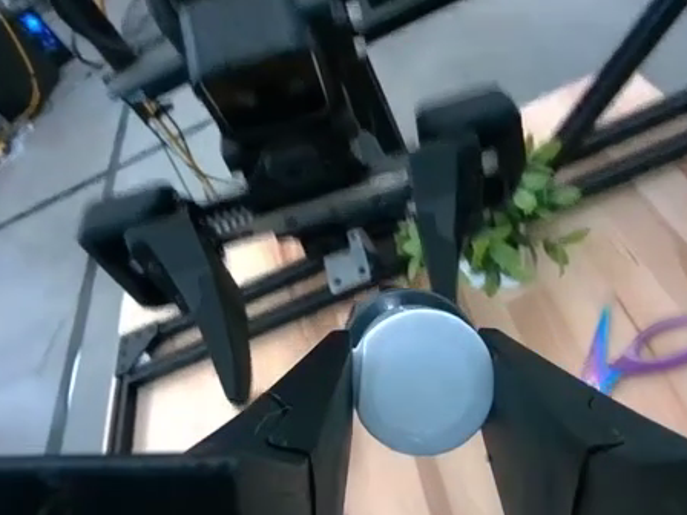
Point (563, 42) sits 205 cm from the camera.
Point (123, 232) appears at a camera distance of 20 cm.
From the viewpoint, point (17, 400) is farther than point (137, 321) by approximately 142 cm.
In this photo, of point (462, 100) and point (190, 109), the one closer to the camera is point (462, 100).
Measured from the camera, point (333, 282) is 57 cm away.
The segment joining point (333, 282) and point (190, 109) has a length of 281 cm.
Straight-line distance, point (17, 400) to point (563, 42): 273 cm.
